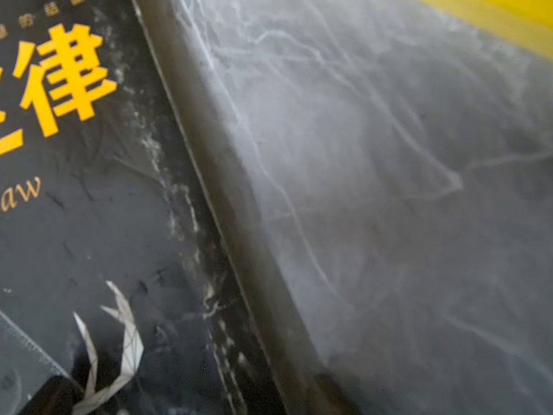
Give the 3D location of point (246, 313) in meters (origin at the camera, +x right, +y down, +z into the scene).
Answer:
(-0.009, 0.026, 0.099)

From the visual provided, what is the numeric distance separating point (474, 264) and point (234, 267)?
54 mm

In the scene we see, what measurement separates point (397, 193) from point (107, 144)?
0.250 ft

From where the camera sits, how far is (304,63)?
0.323 ft

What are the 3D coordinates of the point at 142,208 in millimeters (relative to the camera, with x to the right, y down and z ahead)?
(-37, 0, 95)

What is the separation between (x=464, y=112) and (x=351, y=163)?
0.082ft

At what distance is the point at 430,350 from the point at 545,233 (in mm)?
33

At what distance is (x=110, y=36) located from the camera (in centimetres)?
9.7

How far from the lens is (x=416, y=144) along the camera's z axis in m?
0.09

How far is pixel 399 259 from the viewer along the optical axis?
9.8 cm

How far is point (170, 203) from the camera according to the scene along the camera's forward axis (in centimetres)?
9.7

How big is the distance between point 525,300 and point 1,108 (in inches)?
5.41

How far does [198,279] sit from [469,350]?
6.3 cm

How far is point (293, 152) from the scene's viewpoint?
10.2cm

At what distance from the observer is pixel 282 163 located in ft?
0.34

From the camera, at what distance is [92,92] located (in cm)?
9.5

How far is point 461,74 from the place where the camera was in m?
0.09

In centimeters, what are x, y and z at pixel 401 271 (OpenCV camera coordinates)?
(2.8, 1.4, 9.8)
